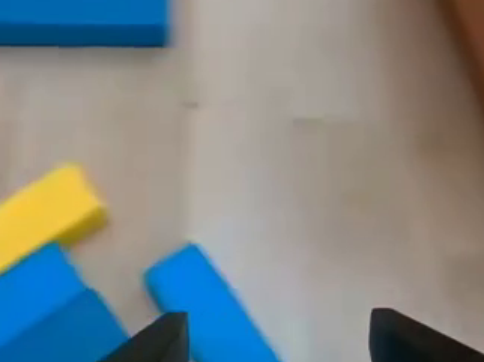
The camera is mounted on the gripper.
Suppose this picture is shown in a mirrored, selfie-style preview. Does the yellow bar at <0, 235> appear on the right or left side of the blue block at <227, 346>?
right
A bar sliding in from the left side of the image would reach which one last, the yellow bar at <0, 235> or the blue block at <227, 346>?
the blue block
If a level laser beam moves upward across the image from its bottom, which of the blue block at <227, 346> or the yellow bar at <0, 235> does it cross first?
the blue block
